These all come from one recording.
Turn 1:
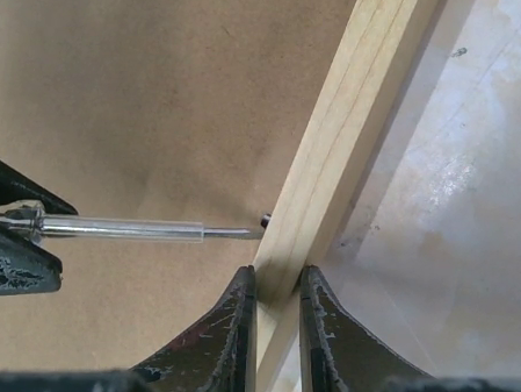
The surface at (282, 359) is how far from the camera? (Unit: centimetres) 16.3
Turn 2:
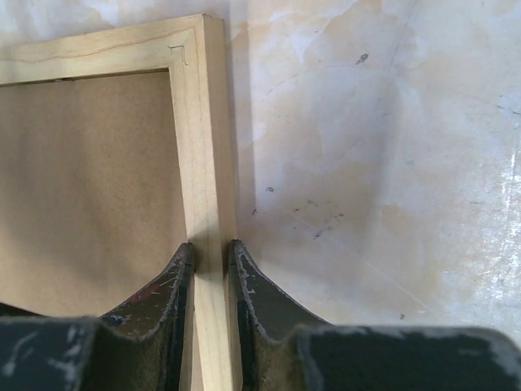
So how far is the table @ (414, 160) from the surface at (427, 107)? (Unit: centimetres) 1.6
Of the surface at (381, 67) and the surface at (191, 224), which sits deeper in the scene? surface at (191, 224)
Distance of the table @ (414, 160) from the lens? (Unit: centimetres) 12.0
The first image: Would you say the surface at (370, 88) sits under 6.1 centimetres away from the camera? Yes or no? No
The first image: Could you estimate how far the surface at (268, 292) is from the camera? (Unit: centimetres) 14.8
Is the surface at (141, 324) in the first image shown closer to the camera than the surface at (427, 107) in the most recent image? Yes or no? No
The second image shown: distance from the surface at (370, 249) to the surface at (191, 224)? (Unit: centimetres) 6.8
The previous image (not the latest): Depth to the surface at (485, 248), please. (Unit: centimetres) 12.8
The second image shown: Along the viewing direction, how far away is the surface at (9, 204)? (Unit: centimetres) 19.2
